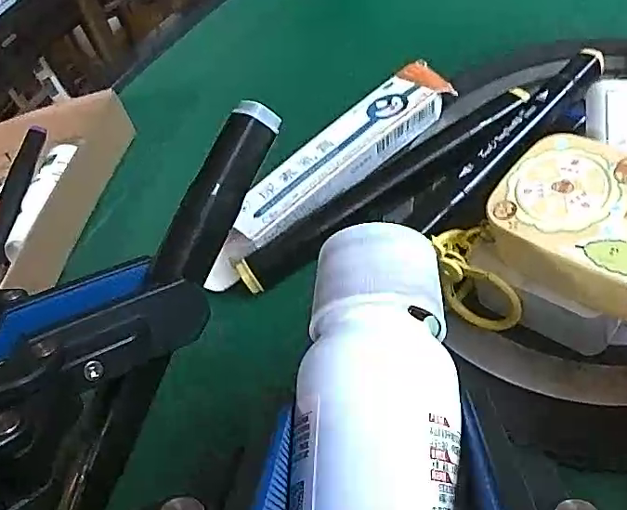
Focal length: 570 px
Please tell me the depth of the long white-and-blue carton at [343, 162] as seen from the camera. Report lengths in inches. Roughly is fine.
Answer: ~9 in.
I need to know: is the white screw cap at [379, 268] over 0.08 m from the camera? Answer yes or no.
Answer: Yes.
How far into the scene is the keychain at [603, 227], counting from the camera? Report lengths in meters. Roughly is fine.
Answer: ~0.14 m.
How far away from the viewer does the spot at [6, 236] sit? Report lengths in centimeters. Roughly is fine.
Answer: ~28 cm.
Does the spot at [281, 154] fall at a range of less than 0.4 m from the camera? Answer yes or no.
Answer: Yes.
